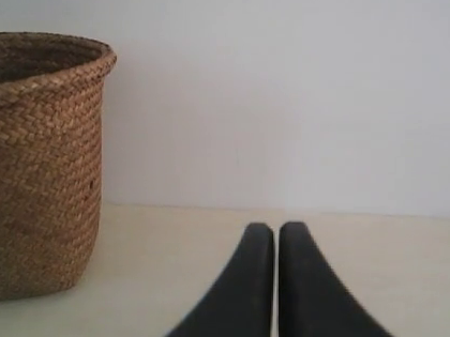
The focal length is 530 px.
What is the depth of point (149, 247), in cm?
64.6
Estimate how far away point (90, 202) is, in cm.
57.2
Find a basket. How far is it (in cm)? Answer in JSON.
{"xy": [21, 92], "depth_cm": 44.3}
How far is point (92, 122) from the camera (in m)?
0.546
